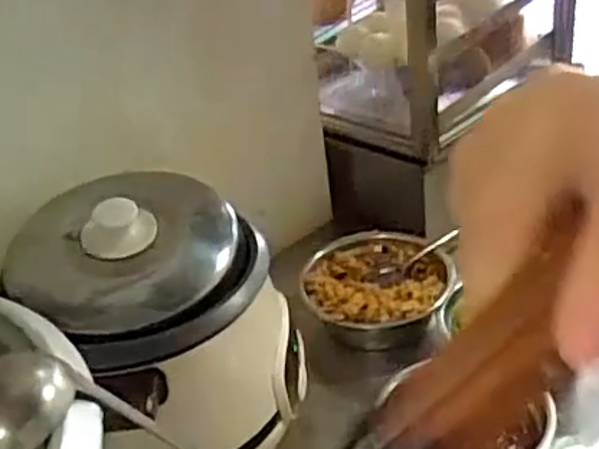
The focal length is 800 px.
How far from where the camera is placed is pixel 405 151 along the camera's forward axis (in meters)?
1.095

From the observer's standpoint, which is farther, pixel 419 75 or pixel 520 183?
pixel 419 75

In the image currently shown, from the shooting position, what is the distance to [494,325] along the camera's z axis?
196mm

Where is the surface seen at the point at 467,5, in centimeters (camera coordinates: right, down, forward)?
(21.4, -28.1, 102.9)

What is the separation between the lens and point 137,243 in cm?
68.5

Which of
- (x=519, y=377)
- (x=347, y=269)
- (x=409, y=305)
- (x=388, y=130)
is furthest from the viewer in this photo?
(x=388, y=130)

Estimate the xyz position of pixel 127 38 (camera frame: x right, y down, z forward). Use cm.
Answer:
(-22.0, -23.8, 102.8)

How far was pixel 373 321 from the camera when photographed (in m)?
0.864

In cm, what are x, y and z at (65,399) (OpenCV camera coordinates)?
(-14.0, 10.5, 48.2)

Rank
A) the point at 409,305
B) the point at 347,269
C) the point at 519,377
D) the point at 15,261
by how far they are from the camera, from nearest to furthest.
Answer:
the point at 519,377 → the point at 15,261 → the point at 409,305 → the point at 347,269

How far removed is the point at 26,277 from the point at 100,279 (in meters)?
0.063

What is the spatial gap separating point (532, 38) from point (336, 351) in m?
0.563

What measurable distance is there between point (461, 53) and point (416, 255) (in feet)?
0.930

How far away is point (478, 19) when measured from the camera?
1.048 metres

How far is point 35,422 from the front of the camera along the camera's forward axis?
0.464 meters

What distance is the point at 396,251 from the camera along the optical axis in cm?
98.3

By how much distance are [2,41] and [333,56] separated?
1.607 feet

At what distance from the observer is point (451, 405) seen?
7.67 inches

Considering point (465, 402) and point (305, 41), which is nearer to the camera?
point (465, 402)

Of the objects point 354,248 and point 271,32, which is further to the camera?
point 271,32

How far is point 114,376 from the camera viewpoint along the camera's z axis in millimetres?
619

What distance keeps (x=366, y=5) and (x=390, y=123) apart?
163 millimetres

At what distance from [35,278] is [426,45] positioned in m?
0.580
